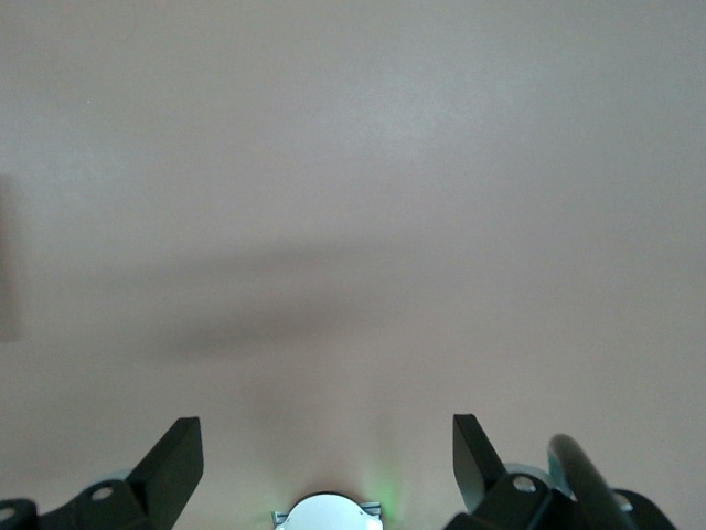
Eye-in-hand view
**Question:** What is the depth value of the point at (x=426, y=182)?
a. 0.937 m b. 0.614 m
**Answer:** b.

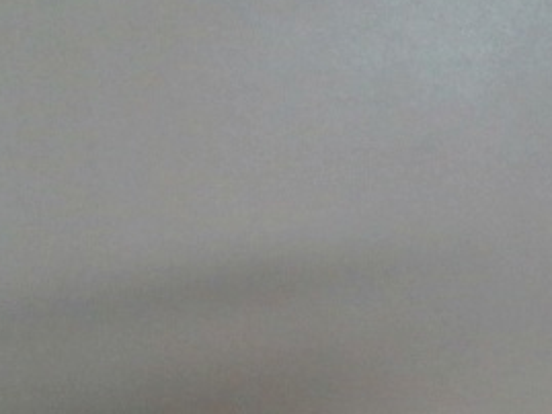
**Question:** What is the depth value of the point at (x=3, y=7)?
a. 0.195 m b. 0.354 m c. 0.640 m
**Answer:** c.

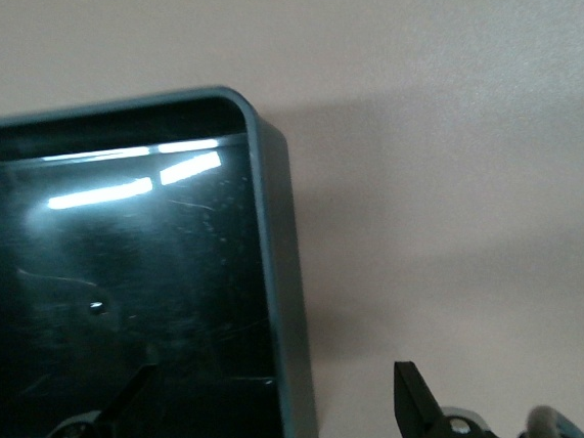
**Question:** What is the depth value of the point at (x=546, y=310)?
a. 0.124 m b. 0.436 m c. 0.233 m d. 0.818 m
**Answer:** c.

